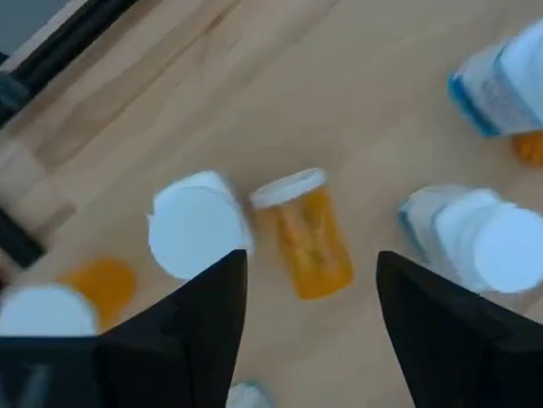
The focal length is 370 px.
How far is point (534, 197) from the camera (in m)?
0.25
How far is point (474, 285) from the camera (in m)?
0.18
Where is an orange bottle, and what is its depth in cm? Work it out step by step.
Pixel: (291, 198)
Opposite edges: (278, 246), (336, 224)
Apparent size = √((336 − 278)² + (246 − 224)²) = 62 px
True size ≈ 3.5 cm
Distance from the camera = focal length × true size / apparent size = 370 × 3.5 / 62 = 20.9 cm
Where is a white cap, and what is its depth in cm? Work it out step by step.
Pixel: (48, 311)
Opposite edges: (0, 309), (94, 309)
Apparent size = 94 − 0 = 94 px
True size ≈ 4.3 cm
Distance from the camera = focal length × true size / apparent size = 370 × 4.3 / 94 = 16.9 cm
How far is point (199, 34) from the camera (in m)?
0.36
